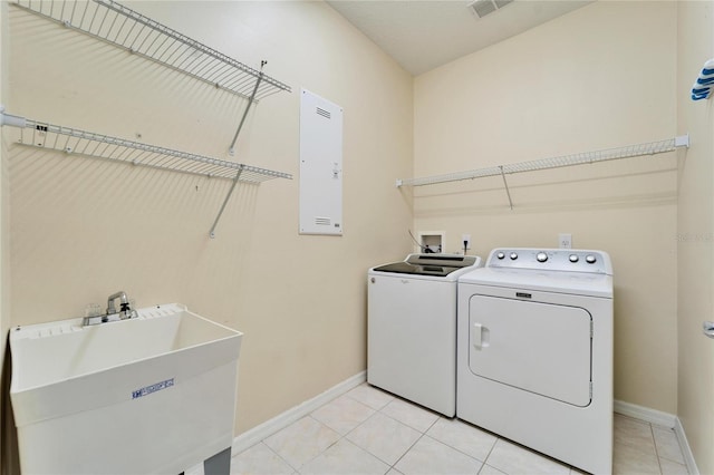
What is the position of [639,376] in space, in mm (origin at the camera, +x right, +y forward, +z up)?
(1802, 1922, -885)

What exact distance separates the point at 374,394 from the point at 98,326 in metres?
1.77

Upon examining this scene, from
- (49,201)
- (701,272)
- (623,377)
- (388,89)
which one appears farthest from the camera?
(388,89)

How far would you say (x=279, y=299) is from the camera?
1815 millimetres

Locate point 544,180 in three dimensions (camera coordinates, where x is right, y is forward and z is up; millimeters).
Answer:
(1406, 2256, 430)

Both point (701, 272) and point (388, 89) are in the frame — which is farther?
point (388, 89)

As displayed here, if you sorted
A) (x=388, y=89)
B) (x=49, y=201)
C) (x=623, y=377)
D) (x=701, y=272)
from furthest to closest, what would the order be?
(x=388, y=89) → (x=623, y=377) → (x=701, y=272) → (x=49, y=201)

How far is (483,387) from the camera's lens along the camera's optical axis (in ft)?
5.81

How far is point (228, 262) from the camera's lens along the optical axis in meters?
1.57

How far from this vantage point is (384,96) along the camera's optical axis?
8.66ft

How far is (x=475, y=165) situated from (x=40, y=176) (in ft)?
8.65

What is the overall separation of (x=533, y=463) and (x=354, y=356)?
124 cm

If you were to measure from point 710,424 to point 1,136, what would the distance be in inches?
105

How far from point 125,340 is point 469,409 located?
182 centimetres

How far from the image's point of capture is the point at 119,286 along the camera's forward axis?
3.98 feet

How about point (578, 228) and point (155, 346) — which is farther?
point (578, 228)

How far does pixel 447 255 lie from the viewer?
2447 mm

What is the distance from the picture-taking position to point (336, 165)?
2168 mm

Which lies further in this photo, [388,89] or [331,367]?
[388,89]

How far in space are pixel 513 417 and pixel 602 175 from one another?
5.45 feet

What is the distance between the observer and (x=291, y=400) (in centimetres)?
187

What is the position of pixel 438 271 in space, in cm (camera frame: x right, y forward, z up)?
(56, 207, -23)

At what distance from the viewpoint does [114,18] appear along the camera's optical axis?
3.88ft
